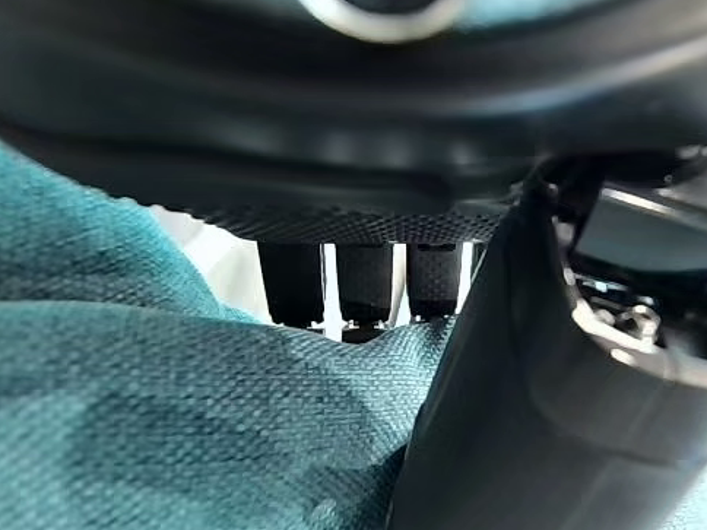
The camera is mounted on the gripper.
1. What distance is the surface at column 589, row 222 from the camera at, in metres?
0.062 m
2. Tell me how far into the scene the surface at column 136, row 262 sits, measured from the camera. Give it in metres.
0.102 m
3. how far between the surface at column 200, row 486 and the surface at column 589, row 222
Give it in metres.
0.085 m
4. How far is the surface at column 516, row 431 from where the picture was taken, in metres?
0.066 m
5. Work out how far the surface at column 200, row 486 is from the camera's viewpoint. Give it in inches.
3.5 in
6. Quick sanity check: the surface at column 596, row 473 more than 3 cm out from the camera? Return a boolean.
True
